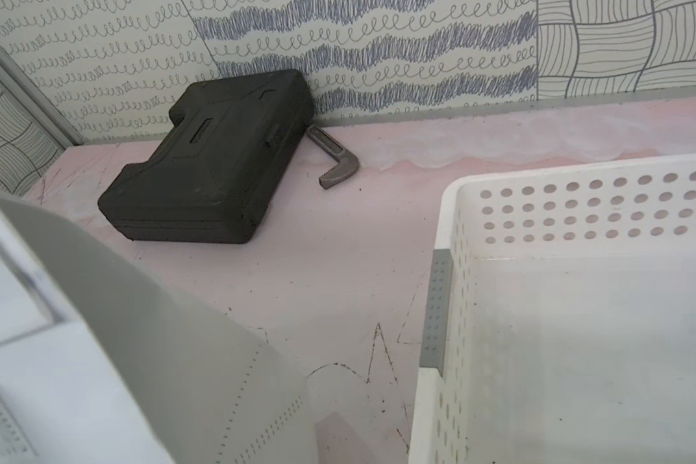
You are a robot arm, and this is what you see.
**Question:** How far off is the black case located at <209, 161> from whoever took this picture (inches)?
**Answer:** 19 in

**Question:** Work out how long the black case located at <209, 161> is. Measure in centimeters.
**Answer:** 25 cm

